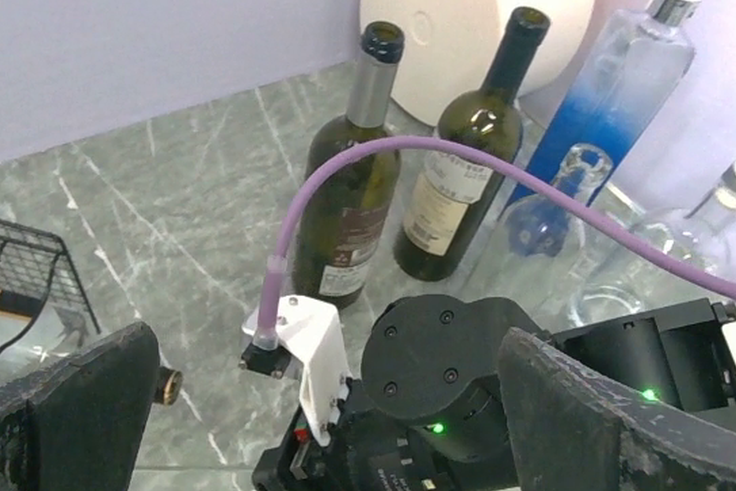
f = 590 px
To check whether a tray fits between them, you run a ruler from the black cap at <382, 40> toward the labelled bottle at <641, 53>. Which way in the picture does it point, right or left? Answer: right
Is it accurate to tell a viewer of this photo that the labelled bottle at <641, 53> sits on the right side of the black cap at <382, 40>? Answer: yes
